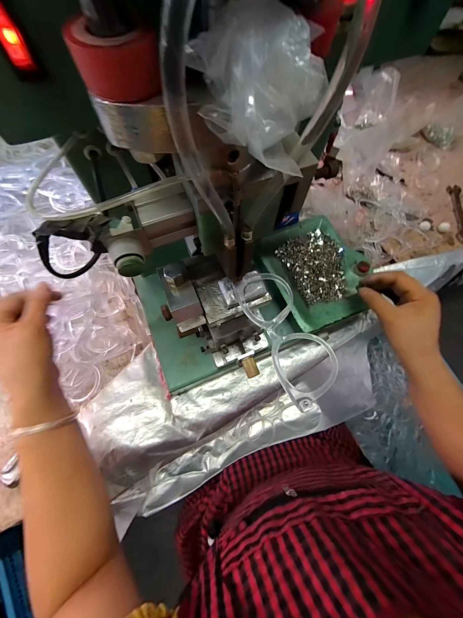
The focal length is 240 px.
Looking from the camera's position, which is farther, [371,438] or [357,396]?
[371,438]

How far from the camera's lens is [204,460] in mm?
492

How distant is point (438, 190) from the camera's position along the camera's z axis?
860 millimetres

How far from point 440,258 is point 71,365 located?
815 mm

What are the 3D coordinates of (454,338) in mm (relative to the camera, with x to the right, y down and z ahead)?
(565, 76, 618)

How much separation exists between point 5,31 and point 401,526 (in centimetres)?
42.3

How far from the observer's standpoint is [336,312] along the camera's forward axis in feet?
1.32

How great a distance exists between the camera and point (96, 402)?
381 mm

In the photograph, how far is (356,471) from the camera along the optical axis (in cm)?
31.7

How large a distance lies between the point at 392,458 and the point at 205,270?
1113 mm

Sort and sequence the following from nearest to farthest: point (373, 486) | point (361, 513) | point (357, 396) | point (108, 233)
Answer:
point (108, 233)
point (361, 513)
point (373, 486)
point (357, 396)

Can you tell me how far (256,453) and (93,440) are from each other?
0.906 ft

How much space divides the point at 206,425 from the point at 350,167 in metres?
0.69

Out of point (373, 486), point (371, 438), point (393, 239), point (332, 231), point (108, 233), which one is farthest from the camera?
point (371, 438)

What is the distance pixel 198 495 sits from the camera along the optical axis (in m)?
0.48

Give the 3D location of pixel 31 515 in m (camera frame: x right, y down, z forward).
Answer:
(-0.205, 0.211, 0.249)

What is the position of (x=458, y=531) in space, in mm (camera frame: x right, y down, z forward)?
(191, 187, 205)

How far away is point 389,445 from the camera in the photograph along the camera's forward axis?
95.1 cm

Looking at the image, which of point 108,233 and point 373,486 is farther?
point 373,486

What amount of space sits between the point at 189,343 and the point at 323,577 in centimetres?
29.4

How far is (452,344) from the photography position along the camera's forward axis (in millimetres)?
626

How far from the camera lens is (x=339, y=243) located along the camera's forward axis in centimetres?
46.8

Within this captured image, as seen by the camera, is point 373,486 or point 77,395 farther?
point 77,395
